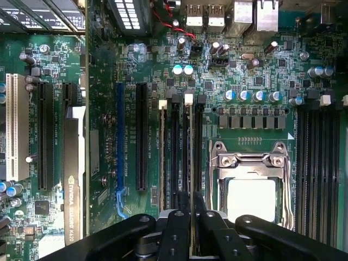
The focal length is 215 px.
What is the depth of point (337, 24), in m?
0.19
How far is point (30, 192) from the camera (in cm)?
18.4
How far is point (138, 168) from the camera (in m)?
0.18
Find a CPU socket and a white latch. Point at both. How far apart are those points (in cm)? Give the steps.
CPU socket: pixel (251, 180), depth ≈ 18.5 cm
White latch: pixel (188, 98), depth ≈ 17.0 cm
Difference across the image ≈ 8.8 cm
Depth difference = 18.5 - 17.0 = 1.5 cm
Total distance = sqrt(difference across the image^2 + depth difference^2) = sqrt(8.8^2 + 1.5^2) = 8.9 cm
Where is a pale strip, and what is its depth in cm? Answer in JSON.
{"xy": [162, 158], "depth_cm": 16.0}
